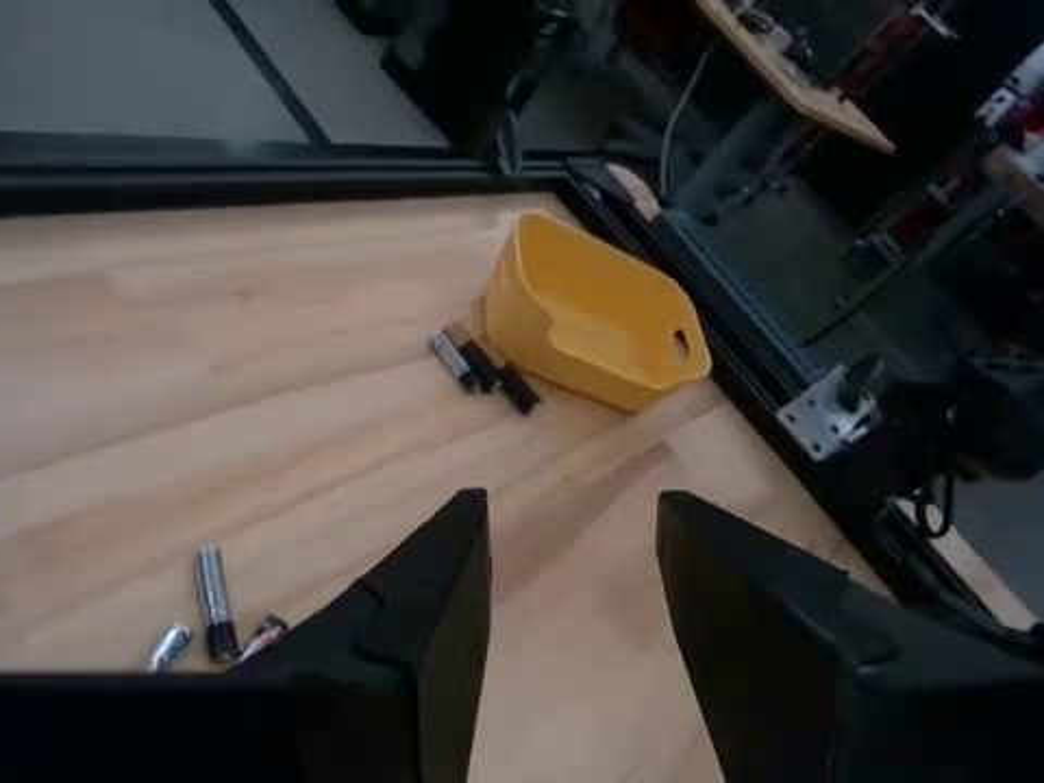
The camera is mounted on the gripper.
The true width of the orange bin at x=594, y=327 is 158 mm.
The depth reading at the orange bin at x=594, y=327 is 534 mm.
